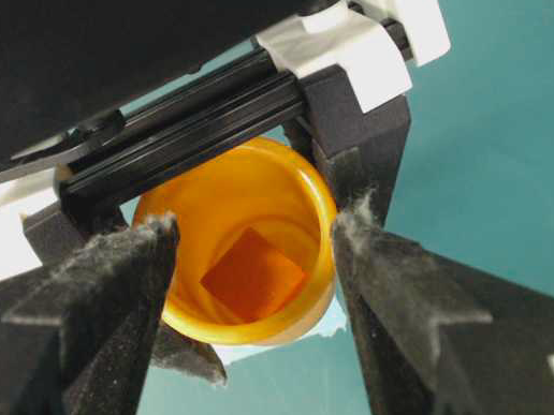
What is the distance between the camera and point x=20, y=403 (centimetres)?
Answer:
About 7.5 cm.
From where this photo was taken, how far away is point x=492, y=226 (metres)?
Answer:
Close to 0.298 m.
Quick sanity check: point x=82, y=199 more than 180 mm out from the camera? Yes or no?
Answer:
No
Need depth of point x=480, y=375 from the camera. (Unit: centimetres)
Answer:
Its depth is about 7.4 cm.
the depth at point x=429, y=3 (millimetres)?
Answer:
The depth is 128 mm.
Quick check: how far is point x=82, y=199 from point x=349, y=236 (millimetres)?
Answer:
50 mm
